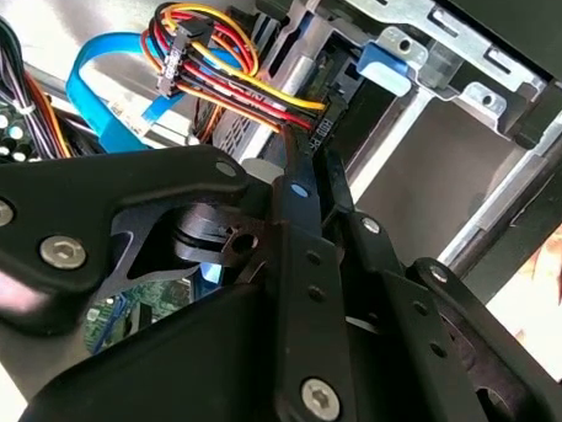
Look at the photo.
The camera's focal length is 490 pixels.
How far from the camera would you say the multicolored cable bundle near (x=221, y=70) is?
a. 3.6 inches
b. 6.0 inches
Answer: b. 6.0 inches
